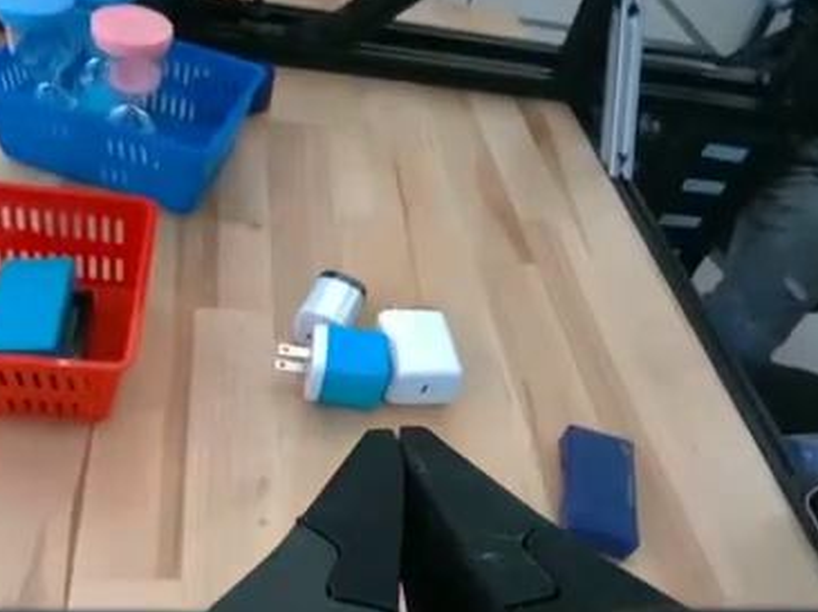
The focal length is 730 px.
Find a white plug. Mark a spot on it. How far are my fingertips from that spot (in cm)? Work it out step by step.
Where the fingertips would meet: pixel (398, 456), depth ≈ 11.0 cm
White plug: pixel (426, 377), depth ≈ 36.4 cm
Forward = object depth − fingertip depth = 36.4 − 11.0 = 25.4 cm
Right of the fingertips ≈ 3.8 cm
Down from the fingertips ≈ 0.5 cm
Straight-line distance = √(forward² + right² + down²) = √(25.4² + 3.8² + 0.5²) = 25.7 cm
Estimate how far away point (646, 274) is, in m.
0.494
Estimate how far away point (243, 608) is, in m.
0.056
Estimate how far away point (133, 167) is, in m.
0.425
